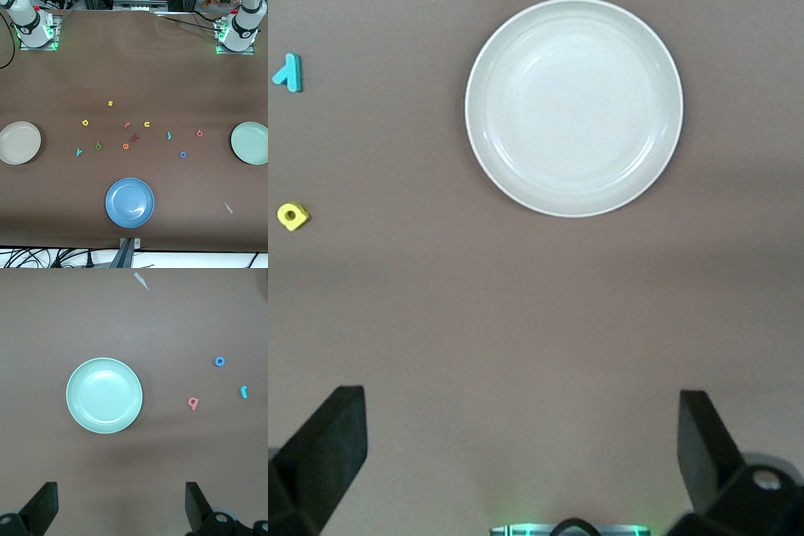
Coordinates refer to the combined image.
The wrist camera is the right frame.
To point the jaws dead-on at the beige plate at (x=574, y=106), how much should they move horizontally and vertically in the gripper's own frame?
26 mm to the right; 114 mm up.
Along the gripper's pointing direction, how far is the fingertip plane from the beige plate at (x=574, y=106)?
357 mm.
